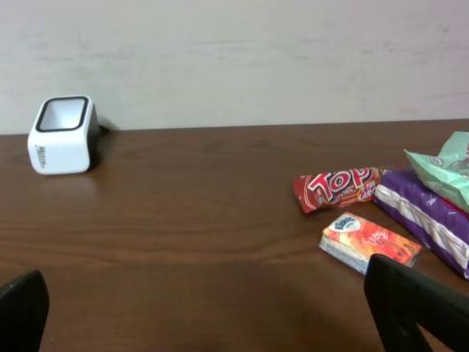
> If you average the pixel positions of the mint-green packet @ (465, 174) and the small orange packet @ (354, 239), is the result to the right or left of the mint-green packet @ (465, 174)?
left
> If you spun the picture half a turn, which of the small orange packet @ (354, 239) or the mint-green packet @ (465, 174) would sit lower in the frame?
the mint-green packet
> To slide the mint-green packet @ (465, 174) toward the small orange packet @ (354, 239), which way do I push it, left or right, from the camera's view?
left
